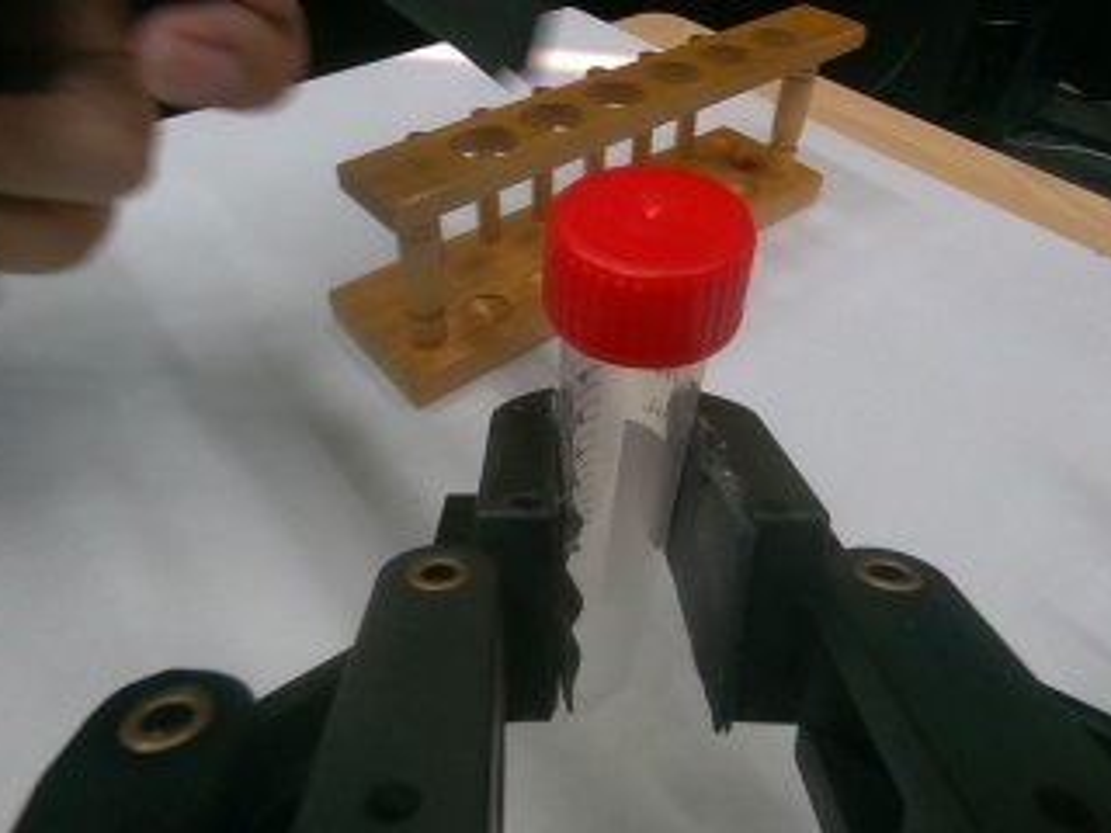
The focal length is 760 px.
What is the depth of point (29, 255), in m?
0.163
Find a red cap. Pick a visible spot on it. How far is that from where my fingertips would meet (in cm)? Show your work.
Where the fingertips would meet: at (603, 459), depth ~ 11.2 cm
Red cap: at (650, 227), depth ~ 5.9 cm
Forward = object depth - fingertip depth = 5.9 - 11.2 = -5.3 cm
Right of the fingertips ~ 0.0 cm
Down from the fingertips ~ -2.1 cm
Straight-line distance = sqrt(forward**2 + right**2 + down**2) = sqrt((-5.3)**2 + 0.0**2 + (-2.1)**2) = 5.7 cm
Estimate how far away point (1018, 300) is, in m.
0.332
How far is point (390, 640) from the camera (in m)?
0.062
